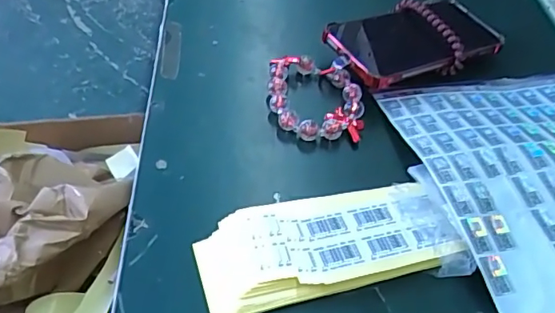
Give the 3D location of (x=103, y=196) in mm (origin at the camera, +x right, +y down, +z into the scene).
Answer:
(-260, 60, 799)

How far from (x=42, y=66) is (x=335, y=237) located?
1.449m

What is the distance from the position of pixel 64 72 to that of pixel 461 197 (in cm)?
140.7

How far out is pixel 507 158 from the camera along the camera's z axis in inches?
15.20

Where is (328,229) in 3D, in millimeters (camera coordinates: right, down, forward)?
(32, 47, 343)

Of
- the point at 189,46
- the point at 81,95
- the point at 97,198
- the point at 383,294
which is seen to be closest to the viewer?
the point at 383,294

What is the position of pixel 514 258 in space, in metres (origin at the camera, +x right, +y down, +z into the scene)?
(0.148, 0.063, 0.335)

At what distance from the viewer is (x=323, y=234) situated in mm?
339

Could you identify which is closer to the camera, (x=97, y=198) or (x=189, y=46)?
(x=189, y=46)

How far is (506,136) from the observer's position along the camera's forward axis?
40.5cm

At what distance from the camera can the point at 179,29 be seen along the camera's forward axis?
482 millimetres

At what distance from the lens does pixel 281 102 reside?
41.8 cm

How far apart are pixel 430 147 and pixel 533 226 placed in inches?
3.38

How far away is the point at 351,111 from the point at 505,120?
124 millimetres

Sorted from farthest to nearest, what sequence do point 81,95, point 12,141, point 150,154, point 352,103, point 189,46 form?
point 81,95 → point 12,141 → point 189,46 → point 352,103 → point 150,154

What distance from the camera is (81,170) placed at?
97.5 cm

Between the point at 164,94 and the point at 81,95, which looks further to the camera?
the point at 81,95

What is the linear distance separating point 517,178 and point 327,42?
186 millimetres

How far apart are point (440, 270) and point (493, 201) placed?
0.063 m

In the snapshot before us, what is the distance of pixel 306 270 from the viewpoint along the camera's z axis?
1.046 ft

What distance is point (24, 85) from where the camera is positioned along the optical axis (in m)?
1.499

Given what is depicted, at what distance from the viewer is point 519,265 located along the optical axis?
33.1 cm

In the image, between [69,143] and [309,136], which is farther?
[69,143]
